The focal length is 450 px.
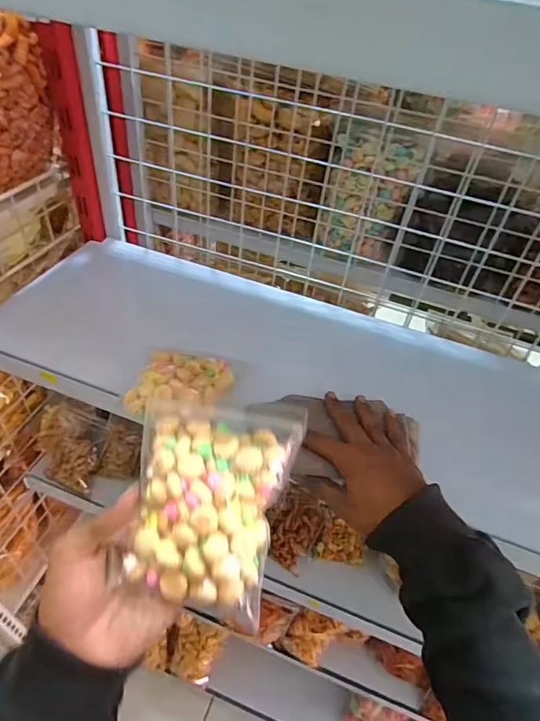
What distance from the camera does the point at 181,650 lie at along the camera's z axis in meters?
1.127

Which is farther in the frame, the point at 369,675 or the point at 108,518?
the point at 369,675

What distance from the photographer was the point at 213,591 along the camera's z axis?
0.933 feet

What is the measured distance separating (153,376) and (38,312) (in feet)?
0.825

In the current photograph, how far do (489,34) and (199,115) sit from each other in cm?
47.5

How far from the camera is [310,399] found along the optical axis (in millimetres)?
499

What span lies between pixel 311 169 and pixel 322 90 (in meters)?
0.107

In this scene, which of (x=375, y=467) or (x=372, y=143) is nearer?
(x=375, y=467)

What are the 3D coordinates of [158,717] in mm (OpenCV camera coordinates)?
(-417, 1340, 1681)

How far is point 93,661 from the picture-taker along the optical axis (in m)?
0.280

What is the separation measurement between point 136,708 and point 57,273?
5.914 ft

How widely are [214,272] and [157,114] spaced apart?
0.258 metres

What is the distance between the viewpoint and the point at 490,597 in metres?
0.306

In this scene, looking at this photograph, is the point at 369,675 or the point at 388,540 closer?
the point at 388,540

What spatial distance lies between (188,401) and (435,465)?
342 mm

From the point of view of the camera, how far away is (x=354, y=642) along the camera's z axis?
2.889 ft

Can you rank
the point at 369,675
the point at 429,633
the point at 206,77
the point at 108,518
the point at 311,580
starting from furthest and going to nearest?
the point at 369,675, the point at 311,580, the point at 206,77, the point at 429,633, the point at 108,518

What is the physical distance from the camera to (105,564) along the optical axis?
29.8cm

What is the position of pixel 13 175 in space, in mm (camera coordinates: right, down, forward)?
(-346, -249, 604)

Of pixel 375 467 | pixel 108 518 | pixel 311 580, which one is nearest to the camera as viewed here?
pixel 108 518

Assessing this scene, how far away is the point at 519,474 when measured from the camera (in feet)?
1.698

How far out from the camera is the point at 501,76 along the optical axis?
730mm

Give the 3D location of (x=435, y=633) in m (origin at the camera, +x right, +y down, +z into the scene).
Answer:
(0.120, 0.199, 0.326)
